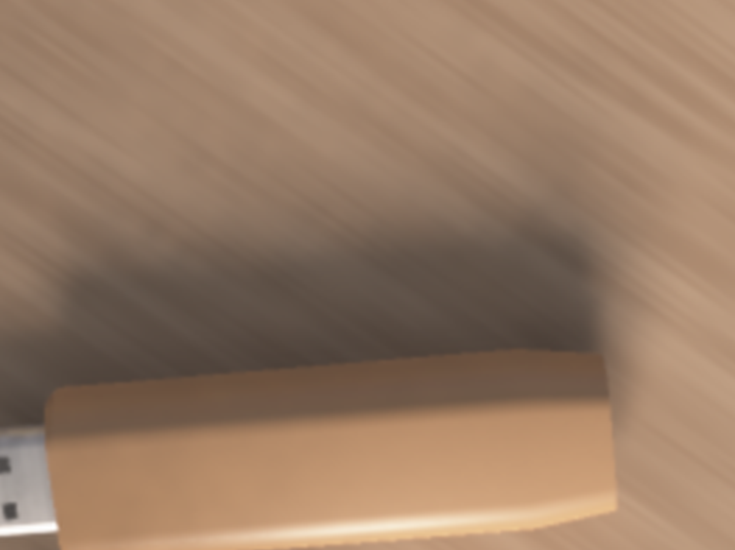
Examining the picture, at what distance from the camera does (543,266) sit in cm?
14.8

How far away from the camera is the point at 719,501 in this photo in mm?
153

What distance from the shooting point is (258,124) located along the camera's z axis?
14.5 centimetres

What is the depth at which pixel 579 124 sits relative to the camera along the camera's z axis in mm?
145

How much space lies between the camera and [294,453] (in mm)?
145

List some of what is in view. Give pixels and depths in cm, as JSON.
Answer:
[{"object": "plug", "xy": [300, 456], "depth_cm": 14.5}]

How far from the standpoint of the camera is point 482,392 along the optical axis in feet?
0.472
